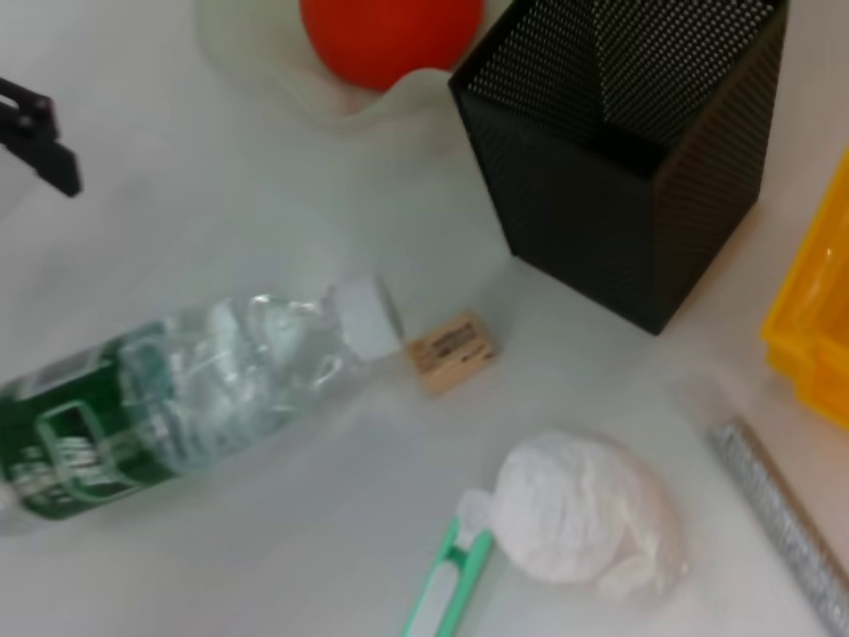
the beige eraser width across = 31mm.
